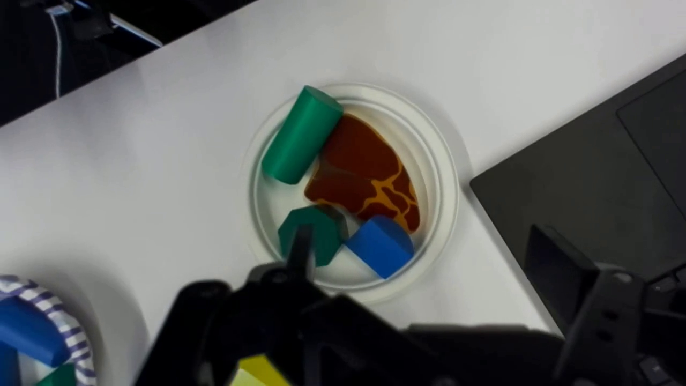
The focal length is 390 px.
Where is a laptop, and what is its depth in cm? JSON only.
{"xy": [600, 161], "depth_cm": 24.5}
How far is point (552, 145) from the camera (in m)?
0.249
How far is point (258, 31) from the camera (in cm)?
28.3
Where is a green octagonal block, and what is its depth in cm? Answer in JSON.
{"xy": [325, 236], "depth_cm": 24.0}
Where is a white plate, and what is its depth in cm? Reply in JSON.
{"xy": [449, 188], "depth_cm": 25.9}
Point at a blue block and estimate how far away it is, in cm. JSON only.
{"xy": [382, 247], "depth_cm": 24.5}
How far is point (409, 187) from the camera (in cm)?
26.2
